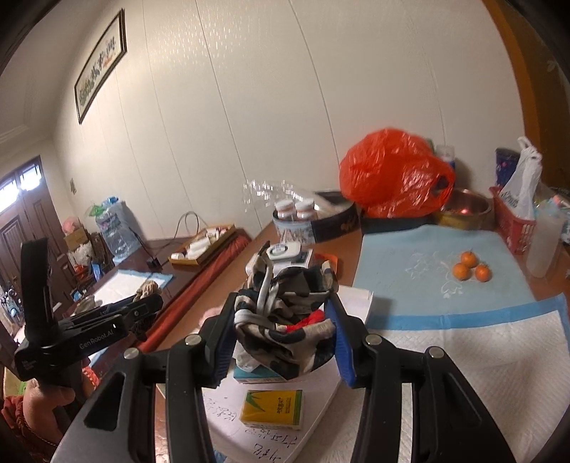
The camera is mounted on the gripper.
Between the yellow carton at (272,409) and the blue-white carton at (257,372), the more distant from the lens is the blue-white carton.
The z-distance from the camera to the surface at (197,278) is 74 centimetres.
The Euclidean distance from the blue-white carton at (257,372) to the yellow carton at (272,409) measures 6 centimetres.
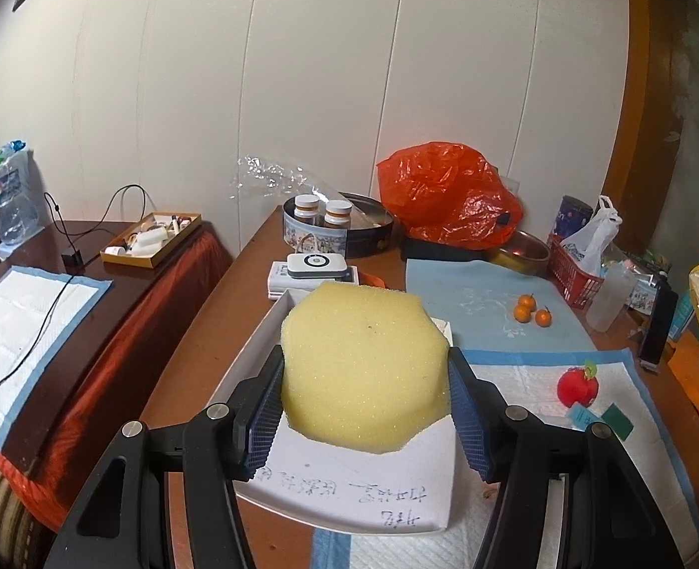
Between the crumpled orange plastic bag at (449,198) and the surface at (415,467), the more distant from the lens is the crumpled orange plastic bag at (449,198).
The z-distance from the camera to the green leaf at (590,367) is 34 centimetres.
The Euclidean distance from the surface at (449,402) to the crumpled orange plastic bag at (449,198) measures 57 centimetres.
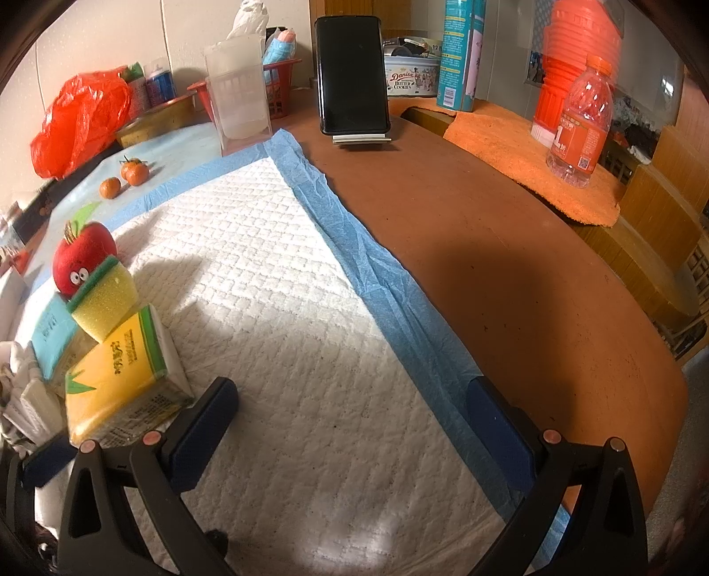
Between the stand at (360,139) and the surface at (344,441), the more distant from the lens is the stand at (360,139).
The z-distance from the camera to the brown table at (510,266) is 15 centimetres.
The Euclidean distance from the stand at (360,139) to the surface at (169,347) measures 25 centimetres.
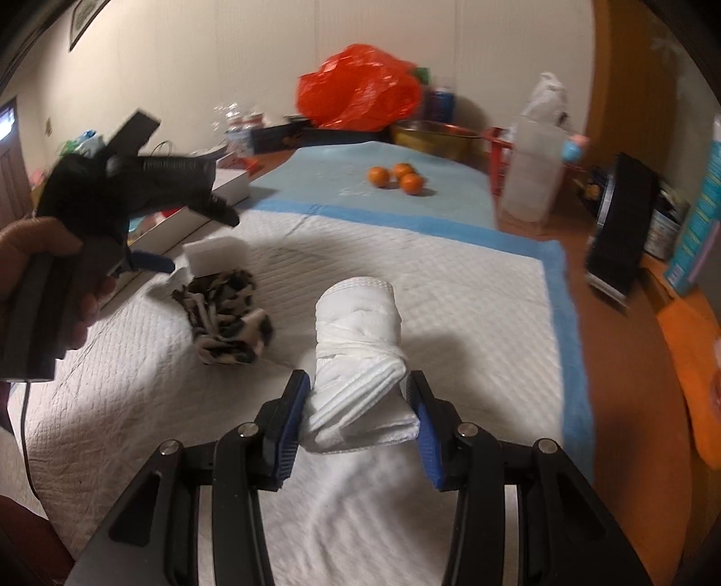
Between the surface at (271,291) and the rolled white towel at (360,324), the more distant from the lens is the surface at (271,291).
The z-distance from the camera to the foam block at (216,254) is 18 centimetres.
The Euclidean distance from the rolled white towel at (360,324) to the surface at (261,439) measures 6 centimetres.
